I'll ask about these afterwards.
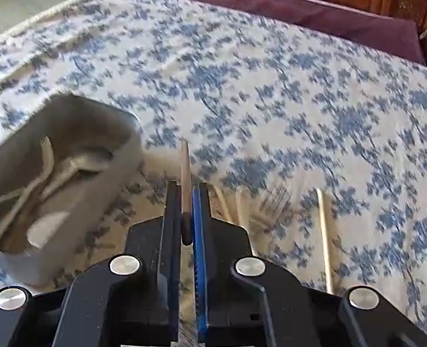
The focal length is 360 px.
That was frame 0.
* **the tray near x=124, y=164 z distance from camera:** 36.3 cm
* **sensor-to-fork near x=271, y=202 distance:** 39.0 cm
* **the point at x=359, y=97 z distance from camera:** 55.1 cm
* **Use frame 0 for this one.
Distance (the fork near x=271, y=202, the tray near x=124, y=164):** 16.0 cm
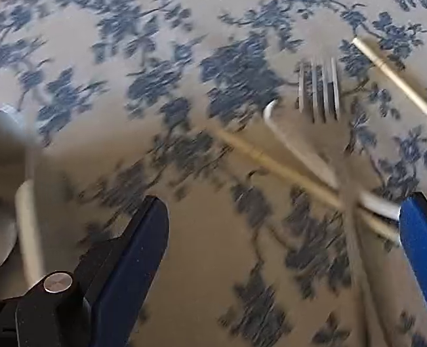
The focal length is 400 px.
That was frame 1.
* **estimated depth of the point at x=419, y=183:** 20.5 cm
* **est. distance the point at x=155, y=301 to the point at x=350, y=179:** 11.9 cm
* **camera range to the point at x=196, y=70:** 24.4 cm
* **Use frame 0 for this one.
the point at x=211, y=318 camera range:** 7.5 cm
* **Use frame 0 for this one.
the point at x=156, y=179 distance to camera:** 39.9 cm
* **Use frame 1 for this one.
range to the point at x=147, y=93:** 23.8 cm
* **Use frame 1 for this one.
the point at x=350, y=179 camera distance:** 20.8 cm
